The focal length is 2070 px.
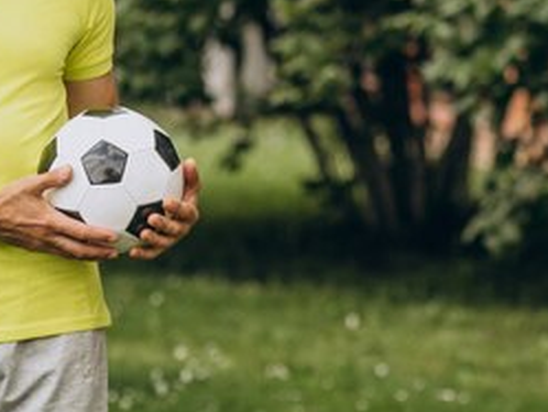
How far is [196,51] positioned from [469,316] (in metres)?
1.73

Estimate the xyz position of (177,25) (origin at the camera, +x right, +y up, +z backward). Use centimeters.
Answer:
(-44, 83, -949)

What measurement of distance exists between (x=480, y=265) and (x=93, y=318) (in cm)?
726

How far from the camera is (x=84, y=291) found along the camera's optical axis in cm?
366

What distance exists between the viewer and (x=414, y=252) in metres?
11.2

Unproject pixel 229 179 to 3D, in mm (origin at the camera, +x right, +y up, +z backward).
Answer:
(-318, 191, -14994)

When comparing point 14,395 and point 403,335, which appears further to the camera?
point 403,335

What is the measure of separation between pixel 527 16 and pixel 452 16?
1.58 ft

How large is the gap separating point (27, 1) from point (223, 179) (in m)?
11.4

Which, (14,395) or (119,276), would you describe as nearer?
(14,395)

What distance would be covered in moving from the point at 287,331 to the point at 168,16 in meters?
1.64

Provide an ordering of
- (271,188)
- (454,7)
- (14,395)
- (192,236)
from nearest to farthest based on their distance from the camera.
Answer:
(14,395), (454,7), (192,236), (271,188)

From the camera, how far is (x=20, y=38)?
140 inches

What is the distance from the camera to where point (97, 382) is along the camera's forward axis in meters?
3.68

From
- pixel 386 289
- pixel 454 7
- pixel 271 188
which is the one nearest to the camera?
pixel 454 7

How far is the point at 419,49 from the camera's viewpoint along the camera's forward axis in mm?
10131

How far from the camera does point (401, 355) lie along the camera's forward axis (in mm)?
8336

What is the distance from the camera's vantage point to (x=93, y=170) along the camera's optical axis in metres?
3.56

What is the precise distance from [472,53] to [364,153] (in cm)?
248

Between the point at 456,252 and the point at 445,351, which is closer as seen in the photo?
the point at 445,351

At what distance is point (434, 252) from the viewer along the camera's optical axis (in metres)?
11.1

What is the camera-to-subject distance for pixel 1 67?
3.54 meters

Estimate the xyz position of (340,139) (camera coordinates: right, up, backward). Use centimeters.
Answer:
(36, 36, -1121)
